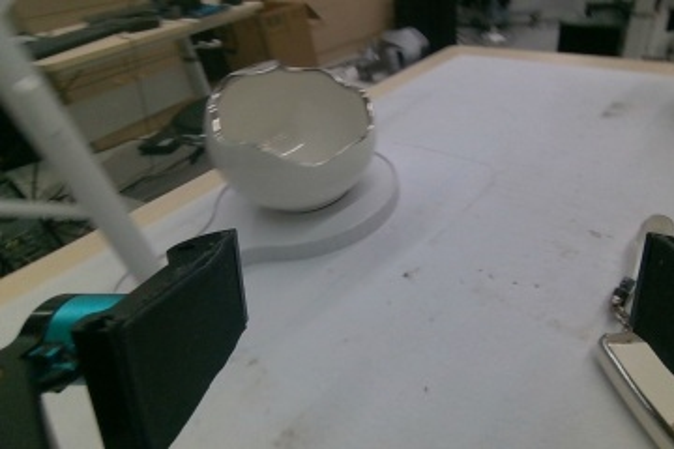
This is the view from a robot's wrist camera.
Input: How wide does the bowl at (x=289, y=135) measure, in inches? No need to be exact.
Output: 5 inches
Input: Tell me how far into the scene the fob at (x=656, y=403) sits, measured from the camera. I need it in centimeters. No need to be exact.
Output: 19 centimeters
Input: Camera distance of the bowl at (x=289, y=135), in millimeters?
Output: 382 millimeters
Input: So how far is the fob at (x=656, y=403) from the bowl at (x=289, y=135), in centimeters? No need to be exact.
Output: 34 centimeters
